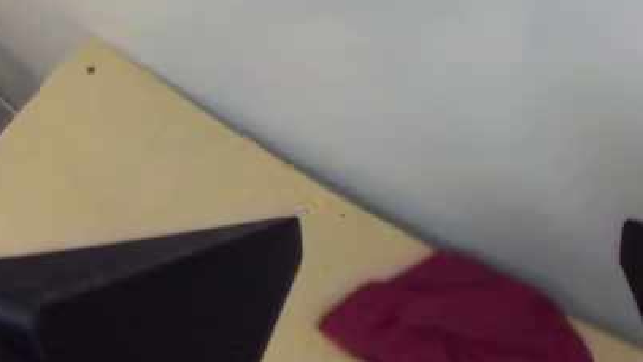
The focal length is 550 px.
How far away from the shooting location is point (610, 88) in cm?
24.0

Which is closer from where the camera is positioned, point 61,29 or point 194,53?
point 194,53

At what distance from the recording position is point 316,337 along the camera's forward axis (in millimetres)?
354

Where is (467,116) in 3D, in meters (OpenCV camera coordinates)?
(0.083, -0.036, 0.303)

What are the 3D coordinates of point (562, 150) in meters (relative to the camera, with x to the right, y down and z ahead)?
(0.136, -0.016, 0.290)

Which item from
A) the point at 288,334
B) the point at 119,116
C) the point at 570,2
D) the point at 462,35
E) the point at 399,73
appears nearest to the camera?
the point at 570,2

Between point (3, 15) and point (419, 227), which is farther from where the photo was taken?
point (3, 15)

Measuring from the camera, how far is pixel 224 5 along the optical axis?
12.60 inches

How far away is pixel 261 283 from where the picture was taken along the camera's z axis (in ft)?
0.316

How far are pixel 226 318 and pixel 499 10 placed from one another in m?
0.204

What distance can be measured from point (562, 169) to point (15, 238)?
36.7 centimetres

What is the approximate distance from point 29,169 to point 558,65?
1.179 ft

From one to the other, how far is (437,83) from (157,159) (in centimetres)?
21.1

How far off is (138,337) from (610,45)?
0.233 meters

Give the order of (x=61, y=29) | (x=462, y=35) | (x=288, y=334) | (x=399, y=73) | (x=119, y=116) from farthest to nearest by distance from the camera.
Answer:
(x=61, y=29) → (x=119, y=116) → (x=288, y=334) → (x=399, y=73) → (x=462, y=35)

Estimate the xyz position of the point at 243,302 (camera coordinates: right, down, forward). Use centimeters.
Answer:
(-1.4, 2.0, 9.1)

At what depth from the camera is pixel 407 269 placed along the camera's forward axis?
382mm

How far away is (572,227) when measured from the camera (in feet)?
1.131

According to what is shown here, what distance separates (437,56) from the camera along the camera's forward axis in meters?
0.276

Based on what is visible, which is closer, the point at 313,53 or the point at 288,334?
the point at 313,53

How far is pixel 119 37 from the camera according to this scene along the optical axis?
406mm

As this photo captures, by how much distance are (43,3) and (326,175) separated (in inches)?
11.70

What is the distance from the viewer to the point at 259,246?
95 mm
